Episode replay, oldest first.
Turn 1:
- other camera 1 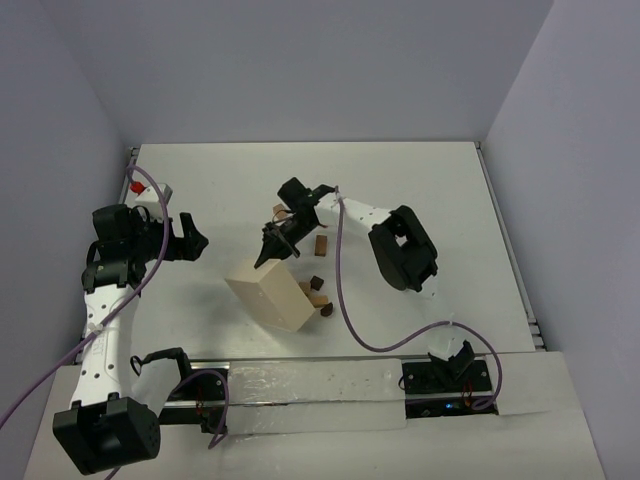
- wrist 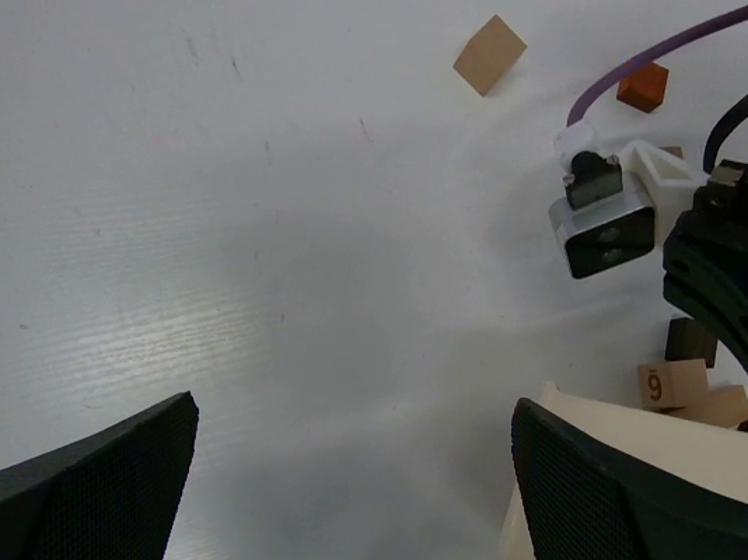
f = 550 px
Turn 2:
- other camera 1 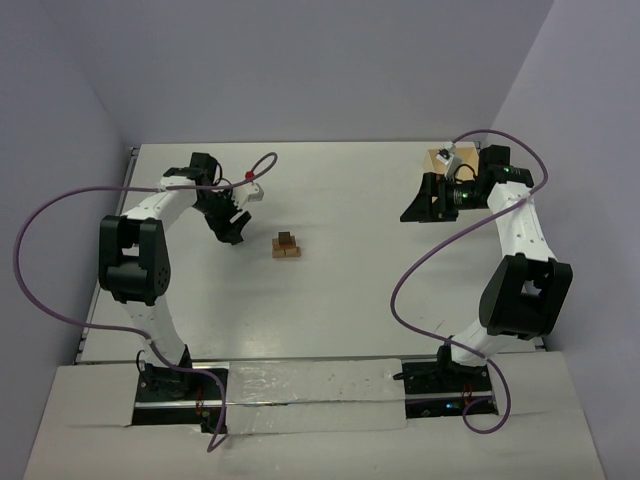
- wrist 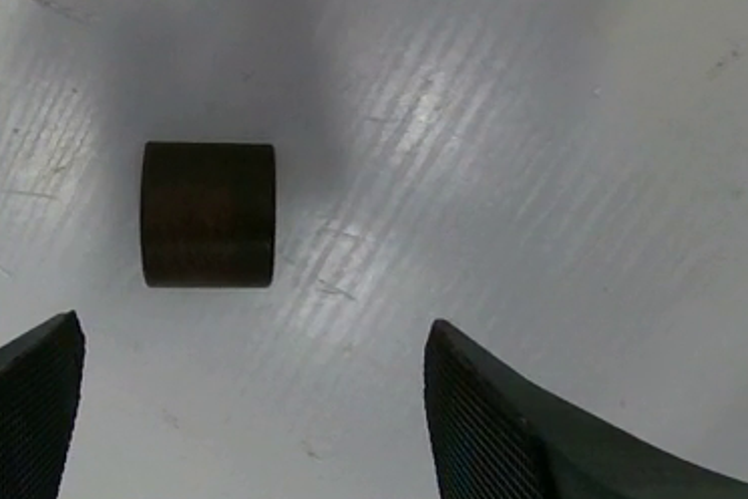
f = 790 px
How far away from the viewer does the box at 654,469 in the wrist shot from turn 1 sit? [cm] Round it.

around 9 cm

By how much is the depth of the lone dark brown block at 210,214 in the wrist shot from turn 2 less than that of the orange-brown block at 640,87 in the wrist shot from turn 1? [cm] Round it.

23 cm

